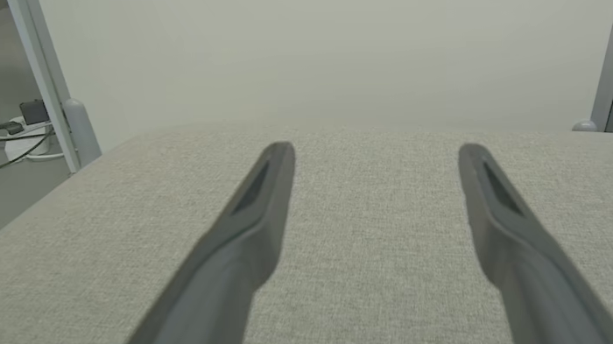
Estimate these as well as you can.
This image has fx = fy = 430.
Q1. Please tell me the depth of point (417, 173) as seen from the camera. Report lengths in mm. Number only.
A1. 363

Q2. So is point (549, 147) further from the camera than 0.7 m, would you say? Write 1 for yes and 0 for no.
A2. 0

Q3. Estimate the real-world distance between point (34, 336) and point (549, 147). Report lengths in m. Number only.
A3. 0.408

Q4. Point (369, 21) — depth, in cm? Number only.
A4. 68.7

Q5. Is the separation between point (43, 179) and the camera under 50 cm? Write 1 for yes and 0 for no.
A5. 0

